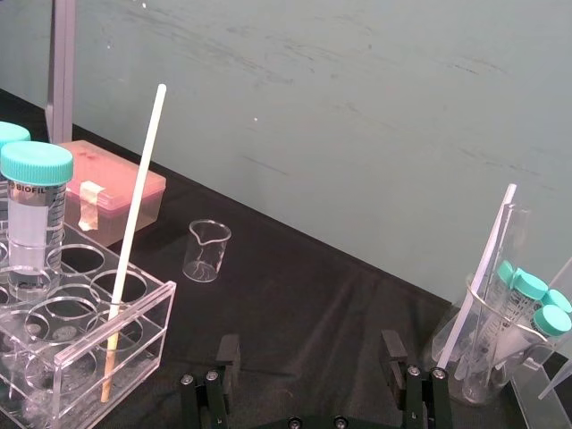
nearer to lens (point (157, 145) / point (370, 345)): Point (370, 345)
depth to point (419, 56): 25 inches
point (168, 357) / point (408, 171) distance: 23 inches
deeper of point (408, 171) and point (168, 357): Point (408, 171)
